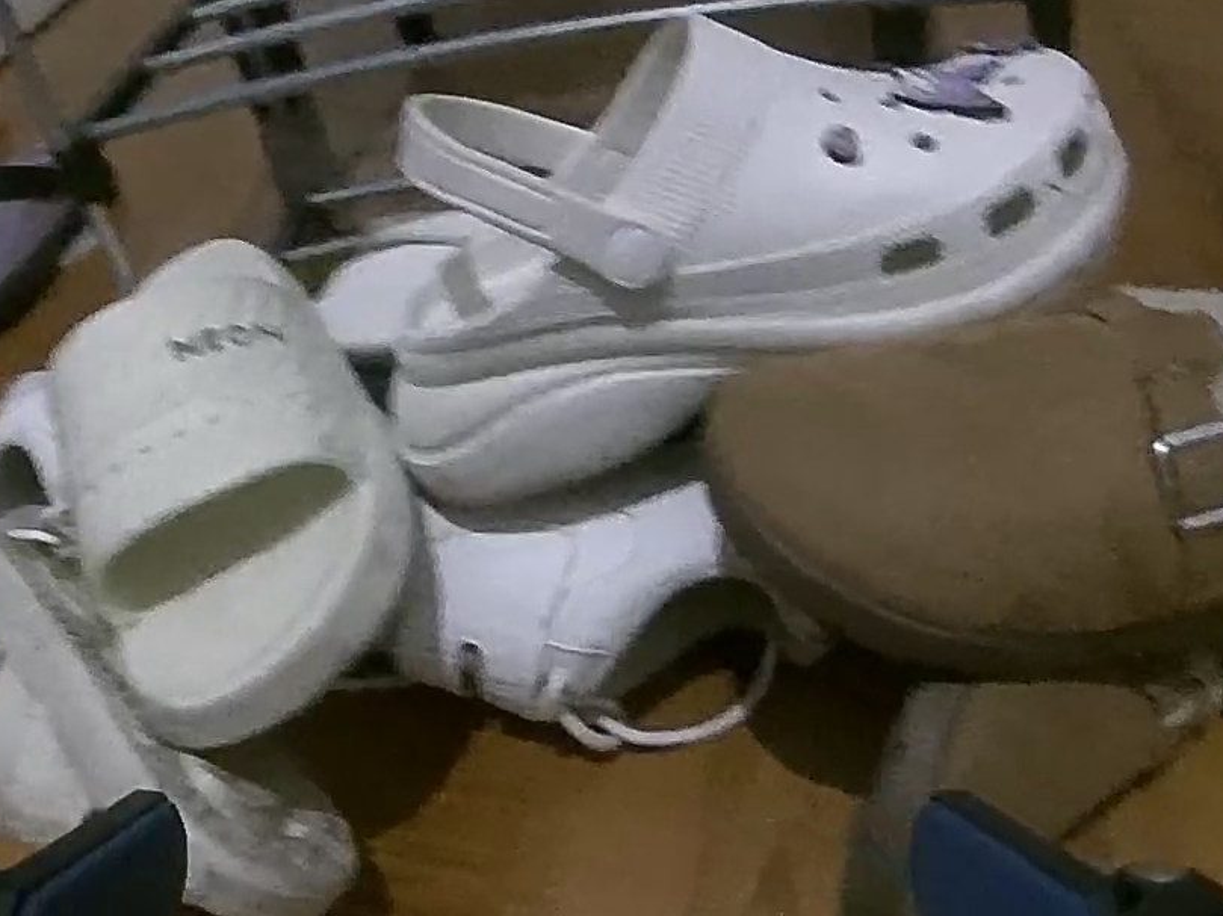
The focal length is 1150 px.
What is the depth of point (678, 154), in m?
0.317
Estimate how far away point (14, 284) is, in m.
0.783
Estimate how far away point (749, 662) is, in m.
0.421
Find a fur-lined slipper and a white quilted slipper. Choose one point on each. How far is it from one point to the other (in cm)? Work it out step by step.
Fur-lined slipper: pixel (1143, 481), depth ~ 26.7 cm
White quilted slipper: pixel (244, 516), depth ~ 35.9 cm
Gap in the image plane ~ 25.2 cm
Depth gap = 35.9 - 26.7 = 9.2 cm
Distance = sqrt(gap in the image plane**2 + depth gap**2) = sqrt(25.2**2 + 9.2**2) = 26.8 cm
